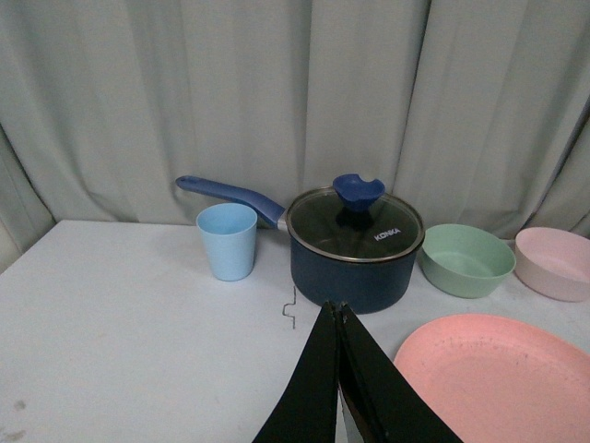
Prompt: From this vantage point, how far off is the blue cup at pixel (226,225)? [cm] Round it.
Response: around 50 centimetres

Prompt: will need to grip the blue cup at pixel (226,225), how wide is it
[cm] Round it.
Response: around 6 centimetres

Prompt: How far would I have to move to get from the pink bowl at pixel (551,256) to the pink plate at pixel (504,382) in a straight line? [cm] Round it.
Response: around 27 centimetres

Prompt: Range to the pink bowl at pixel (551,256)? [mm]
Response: around 538 millimetres

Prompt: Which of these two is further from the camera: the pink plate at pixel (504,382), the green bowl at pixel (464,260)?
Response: the green bowl

